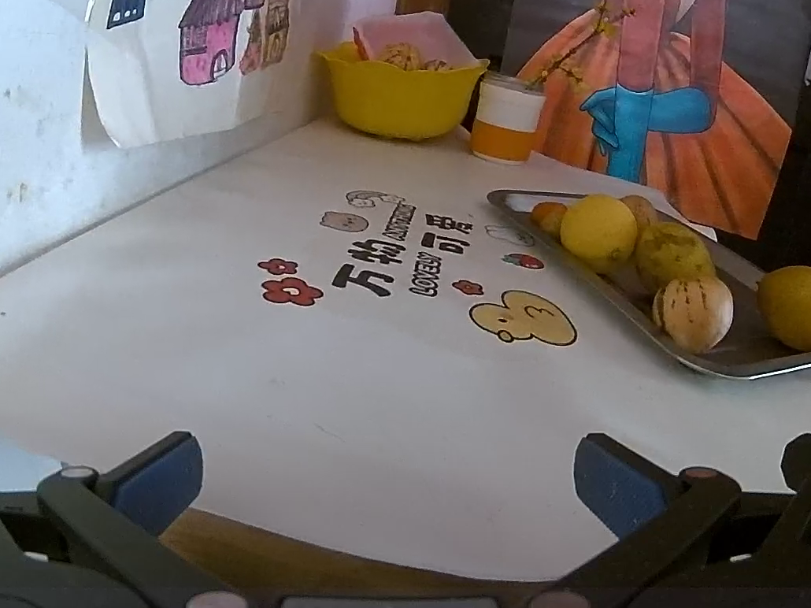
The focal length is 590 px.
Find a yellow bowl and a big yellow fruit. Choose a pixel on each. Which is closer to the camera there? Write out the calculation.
Yellow bowl: pixel (381, 99), depth ~ 64.9 cm
Big yellow fruit: pixel (801, 302), depth ~ 30.6 cm
Depths: 30.6 < 64.9
Closer to the camera: big yellow fruit
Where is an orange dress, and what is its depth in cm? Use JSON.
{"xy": [718, 174], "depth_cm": 97.9}
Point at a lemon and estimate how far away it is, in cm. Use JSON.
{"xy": [669, 252], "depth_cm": 34.5}
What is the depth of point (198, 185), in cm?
42.2
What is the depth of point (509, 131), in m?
0.676
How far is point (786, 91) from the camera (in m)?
0.883
